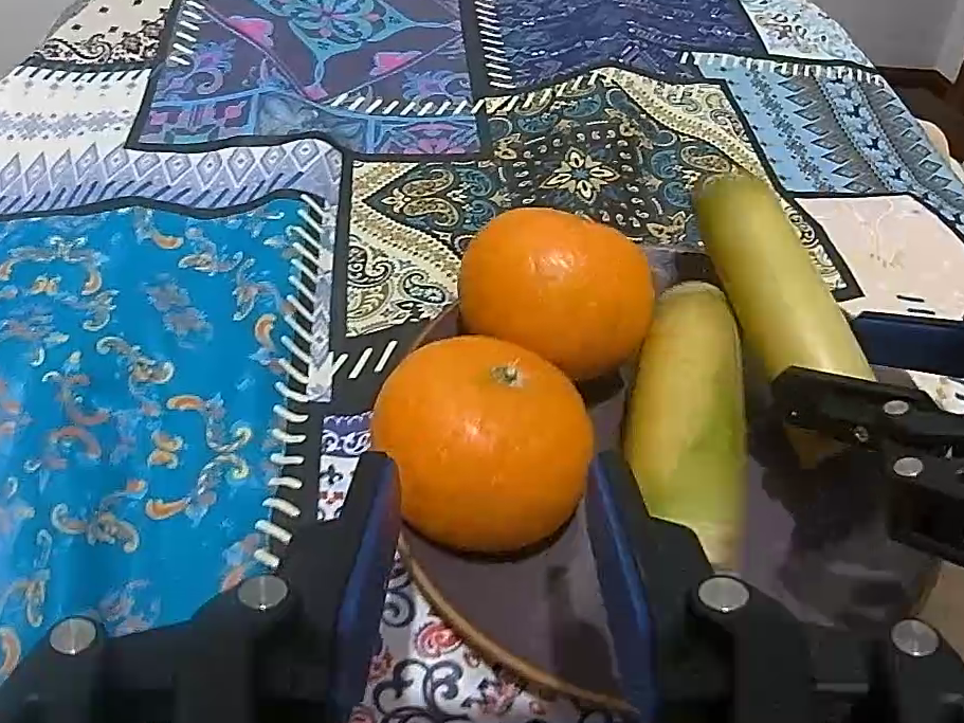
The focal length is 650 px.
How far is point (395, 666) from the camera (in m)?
0.16
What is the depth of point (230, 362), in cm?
22.8
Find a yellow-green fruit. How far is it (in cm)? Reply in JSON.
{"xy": [686, 432], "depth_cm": 18.4}
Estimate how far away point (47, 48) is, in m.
0.31
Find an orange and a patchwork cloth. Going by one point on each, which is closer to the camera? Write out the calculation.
Orange: at (486, 432), depth ~ 16.3 cm
Patchwork cloth: at (92, 355), depth ~ 20.7 cm
Depths: 16.3 < 20.7
Closer to the camera: orange
